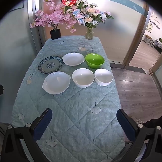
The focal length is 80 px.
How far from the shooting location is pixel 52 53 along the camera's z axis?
1.914ft

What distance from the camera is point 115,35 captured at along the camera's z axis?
2.881ft

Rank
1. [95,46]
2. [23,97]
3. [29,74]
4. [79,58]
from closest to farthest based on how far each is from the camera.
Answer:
[23,97], [29,74], [79,58], [95,46]

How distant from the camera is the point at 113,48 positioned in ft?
3.466

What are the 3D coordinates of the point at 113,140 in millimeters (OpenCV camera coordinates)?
(139, 258, 236)

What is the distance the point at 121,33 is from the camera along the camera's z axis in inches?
32.70

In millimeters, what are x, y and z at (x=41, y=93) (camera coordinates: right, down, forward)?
(-213, 65, 367)

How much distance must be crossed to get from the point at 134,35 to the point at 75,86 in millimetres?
1178

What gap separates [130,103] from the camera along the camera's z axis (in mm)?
863

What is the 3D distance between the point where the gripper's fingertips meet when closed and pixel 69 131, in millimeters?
225

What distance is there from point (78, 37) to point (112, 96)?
0.752 m

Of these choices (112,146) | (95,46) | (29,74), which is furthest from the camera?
(95,46)

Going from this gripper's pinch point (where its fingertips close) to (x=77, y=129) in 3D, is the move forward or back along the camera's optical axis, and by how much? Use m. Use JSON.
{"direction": "forward", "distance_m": 0.148}

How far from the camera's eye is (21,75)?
799 mm

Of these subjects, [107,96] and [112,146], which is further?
[107,96]

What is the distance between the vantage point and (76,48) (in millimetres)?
627

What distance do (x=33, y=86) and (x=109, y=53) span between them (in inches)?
46.32

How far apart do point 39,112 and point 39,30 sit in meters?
0.962

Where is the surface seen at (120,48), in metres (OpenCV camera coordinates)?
(0.634, -0.546, 1.029)

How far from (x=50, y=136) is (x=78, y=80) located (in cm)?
31.7

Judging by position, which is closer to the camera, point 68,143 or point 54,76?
point 68,143

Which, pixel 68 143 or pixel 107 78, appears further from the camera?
pixel 107 78

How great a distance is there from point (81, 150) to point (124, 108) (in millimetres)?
819

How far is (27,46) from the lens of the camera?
74.2 cm

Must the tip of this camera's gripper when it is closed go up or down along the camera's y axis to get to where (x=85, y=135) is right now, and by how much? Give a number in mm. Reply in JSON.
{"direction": "down", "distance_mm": 179}

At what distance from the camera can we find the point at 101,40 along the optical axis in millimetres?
966

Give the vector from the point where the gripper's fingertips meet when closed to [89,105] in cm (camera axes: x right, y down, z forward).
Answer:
(3.5, 6.8, 21.8)
